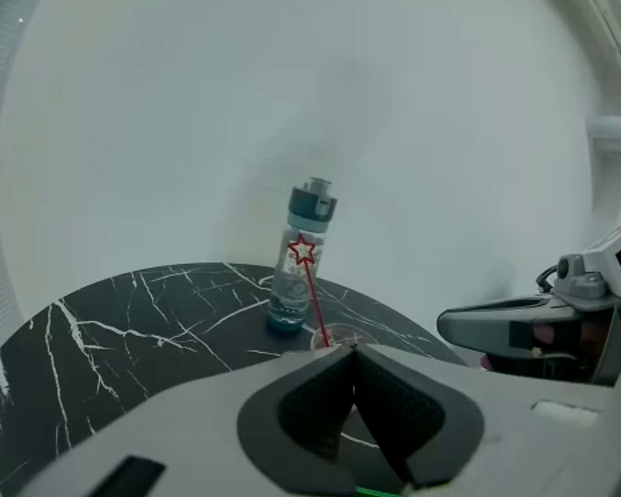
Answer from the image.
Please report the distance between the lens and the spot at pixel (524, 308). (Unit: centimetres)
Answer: around 8.8 cm
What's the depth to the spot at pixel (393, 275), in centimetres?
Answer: around 67.1 cm
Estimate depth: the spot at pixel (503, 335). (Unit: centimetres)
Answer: around 9.1 cm
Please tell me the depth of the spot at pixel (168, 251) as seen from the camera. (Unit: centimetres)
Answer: around 60.2 cm
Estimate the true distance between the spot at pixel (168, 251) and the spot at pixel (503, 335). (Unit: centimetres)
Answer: around 77.3 cm
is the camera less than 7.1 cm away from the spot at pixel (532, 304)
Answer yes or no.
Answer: no
